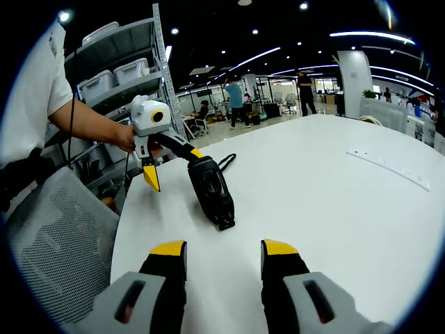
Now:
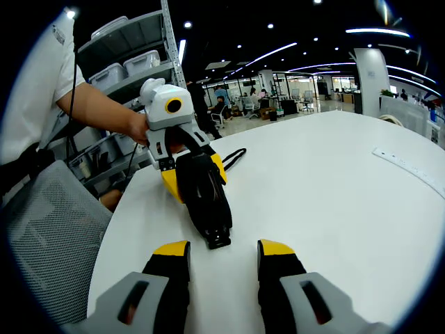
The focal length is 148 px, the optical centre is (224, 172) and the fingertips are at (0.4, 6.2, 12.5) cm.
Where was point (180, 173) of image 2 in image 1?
[192, 173]
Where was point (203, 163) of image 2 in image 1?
[211, 167]
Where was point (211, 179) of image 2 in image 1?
[219, 178]
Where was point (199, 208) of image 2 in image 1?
[210, 202]
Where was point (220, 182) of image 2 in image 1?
[224, 181]
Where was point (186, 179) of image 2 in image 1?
[198, 180]
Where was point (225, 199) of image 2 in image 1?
[229, 195]
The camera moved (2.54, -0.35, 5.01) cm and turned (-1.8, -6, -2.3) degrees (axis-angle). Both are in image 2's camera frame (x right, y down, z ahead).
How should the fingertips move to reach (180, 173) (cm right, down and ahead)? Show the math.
Match in image 1: (192, 173)
Lens distortion: small
Without the rotation = (192, 173) rotated by (1.8, 6, 2.3) degrees = (208, 167)
Parallax in x = 208 − 180 = 28 px
Pixels from centre = 208 − 224 = -16 px
Depth = (focal length × move right − pixels from centre × move ahead) / parallax = (148 × 2.54 − (-16) × 5.01) / 28 = (375.92 − (-80.16)) / 28 = 456.08 / 28 = 16.3 cm
Right of the camera ≈ -5.0 cm
Down from the camera ≈ 0.1 cm
Offset = (right, down, depth) − fingertips = (-5.0, 0.1, 16.3) − (0.4, 6.2, 12.5) = (-5.4, -6.1, 3.8) cm
Would the fingertips close on that exact spot? no
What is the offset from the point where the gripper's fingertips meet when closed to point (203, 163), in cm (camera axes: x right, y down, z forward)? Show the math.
Match in image 1: (211, 167)
Lens distortion: small
Without the rotation = (211, 167) rotated by (1.8, 6, 2.3) degrees = (227, 162)
Parallax in x = 227 − 203 = 24 px
Pixels from centre = 227 − 224 = 3 px
Depth = (focal length × move right − pixels from centre × move ahead) / parallax = (148 × 2.54 − 3 × 5.01) / 24 = (375.92 − 15.03) / 24 = 360.89 / 24 = 15.0 cm
Right of the camera = (x − centre x) × depth / focal length = (203 − 224) × 15.0 / 148 = -2.1 cm
Down from the camera = (y − centre y) × depth / focal length = (163 − 172) × 15.0 / 148 = -0.9 cm
Offset = (right, down, depth) − fingertips = (-2.1, -0.9, 15.0) − (0.4, 6.2, 12.5) = (-2.5, -7.1, 2.5) cm
Would the fingertips close on that exact spot? no
